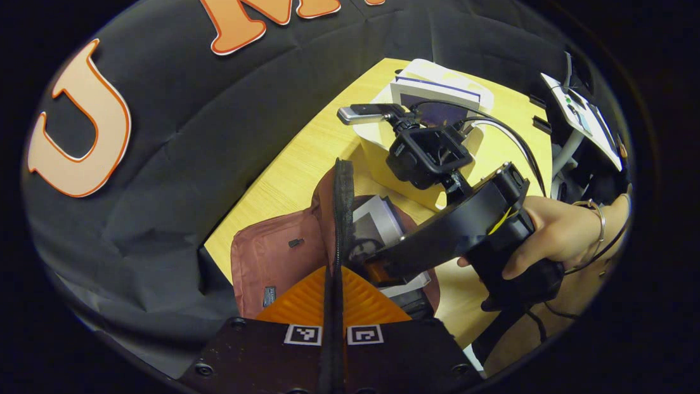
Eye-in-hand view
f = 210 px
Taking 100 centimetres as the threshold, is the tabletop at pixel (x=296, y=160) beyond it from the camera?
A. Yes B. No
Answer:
B
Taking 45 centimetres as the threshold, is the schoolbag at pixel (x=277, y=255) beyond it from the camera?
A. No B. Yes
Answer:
A
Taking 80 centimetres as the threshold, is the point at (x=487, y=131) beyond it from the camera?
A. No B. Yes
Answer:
A
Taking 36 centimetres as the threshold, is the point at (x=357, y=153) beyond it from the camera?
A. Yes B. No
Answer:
A
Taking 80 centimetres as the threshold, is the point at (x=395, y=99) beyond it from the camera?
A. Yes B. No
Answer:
B
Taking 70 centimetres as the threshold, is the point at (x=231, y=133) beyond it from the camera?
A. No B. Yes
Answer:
A
